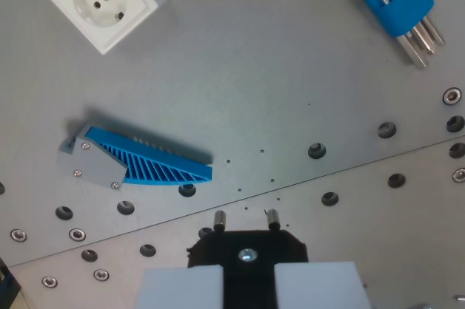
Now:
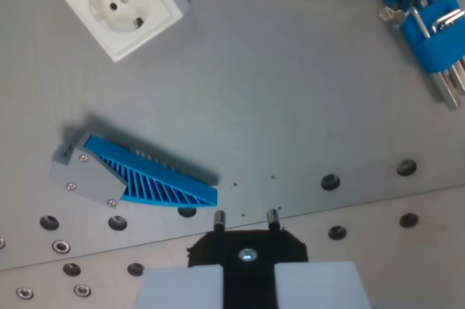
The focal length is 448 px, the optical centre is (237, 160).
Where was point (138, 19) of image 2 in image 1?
[120, 13]
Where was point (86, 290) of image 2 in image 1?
[104, 275]
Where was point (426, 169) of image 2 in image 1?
[406, 130]
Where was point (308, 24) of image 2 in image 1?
[276, 3]
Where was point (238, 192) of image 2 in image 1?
[232, 168]
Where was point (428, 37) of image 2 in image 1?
[386, 3]
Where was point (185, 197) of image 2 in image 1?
[181, 175]
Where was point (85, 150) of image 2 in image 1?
[86, 139]
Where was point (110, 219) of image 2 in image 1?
[119, 205]
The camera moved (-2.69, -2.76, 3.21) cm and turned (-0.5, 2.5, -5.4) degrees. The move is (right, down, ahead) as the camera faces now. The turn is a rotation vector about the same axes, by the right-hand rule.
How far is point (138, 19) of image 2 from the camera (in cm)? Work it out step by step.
Match in image 1: (120, 13)
Lens distortion: small
Corrected for the turn = (120, 13) rotated by (0.5, -2.5, 5.4) degrees = (113, -5)
Shift in x = 113 - 138 = -25 px
Pixels from centre = 113 - 237 = -124 px
Depth = (focal length * move right - pixels from centre * move ahead) / shift = (448 * (-2.69) - (-124) * 3.21) / (-25) = (-1205.12 - (-398.04)) / (-25) = -807.08 / (-25) = 32.3 cm
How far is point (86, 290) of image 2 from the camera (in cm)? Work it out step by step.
Match in image 1: (104, 275)
Lens distortion: small
Corrected for the turn = (104, 275) rotated by (0.5, -2.5, 5.4) degrees = (73, 258)
Shift in y = 258 - 290 = -32 px
Pixels from centre = 258 - 160 = 98 px
Depth = (focal length * move down - pixels from centre * move ahead) / shift = (448 * (-2.76) - 98 * 3.21) / (-32) = (-1236.48 - 314.58) / (-32) = -1551.06 / (-32) = 48.5 cm
